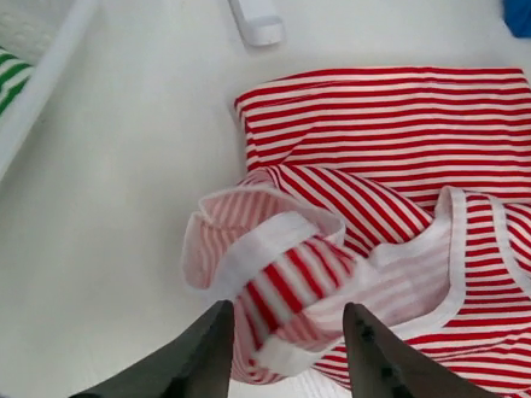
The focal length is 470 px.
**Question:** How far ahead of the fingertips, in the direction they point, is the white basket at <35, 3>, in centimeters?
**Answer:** roughly 30.4 centimeters

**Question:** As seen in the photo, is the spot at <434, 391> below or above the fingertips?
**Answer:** below

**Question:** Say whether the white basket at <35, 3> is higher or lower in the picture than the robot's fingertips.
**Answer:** higher

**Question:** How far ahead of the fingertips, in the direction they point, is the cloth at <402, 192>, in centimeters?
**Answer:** roughly 21.1 centimeters

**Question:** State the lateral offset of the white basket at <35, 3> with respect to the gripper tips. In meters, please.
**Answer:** 0.208 meters to the left

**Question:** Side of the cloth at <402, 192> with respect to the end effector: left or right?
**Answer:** right

